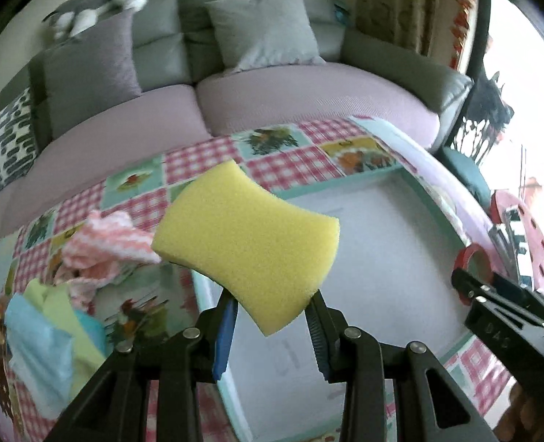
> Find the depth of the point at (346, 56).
The camera is 821 mm from the point at (346, 56).
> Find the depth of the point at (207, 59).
The camera is 691 mm from the point at (207, 59).
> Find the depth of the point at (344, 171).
The camera is 314 mm from the point at (344, 171).
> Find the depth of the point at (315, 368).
The camera is 161 mm from the point at (315, 368).
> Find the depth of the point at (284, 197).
The camera is 251 mm from the point at (284, 197).
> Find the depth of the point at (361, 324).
The camera is 182 mm from the point at (361, 324).
